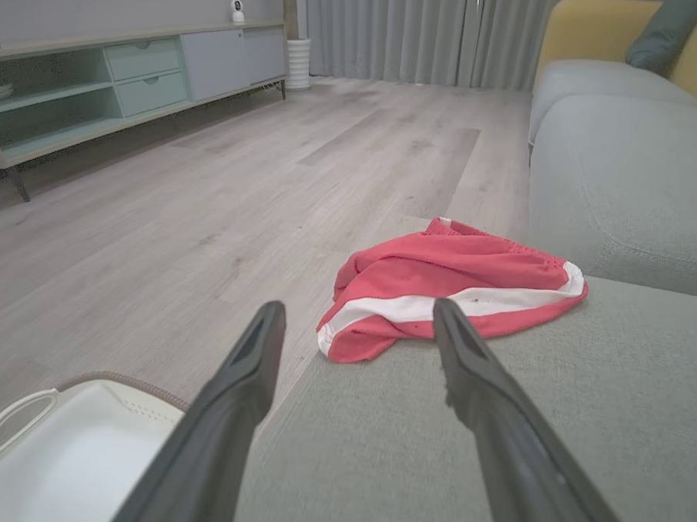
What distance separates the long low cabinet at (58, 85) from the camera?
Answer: About 158.3 cm.
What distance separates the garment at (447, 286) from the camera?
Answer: About 34.7 cm.
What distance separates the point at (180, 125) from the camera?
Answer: About 228.8 cm.
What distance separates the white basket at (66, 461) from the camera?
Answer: About 50.0 cm.
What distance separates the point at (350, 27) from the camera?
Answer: About 349.7 cm.
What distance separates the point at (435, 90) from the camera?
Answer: About 322.5 cm.
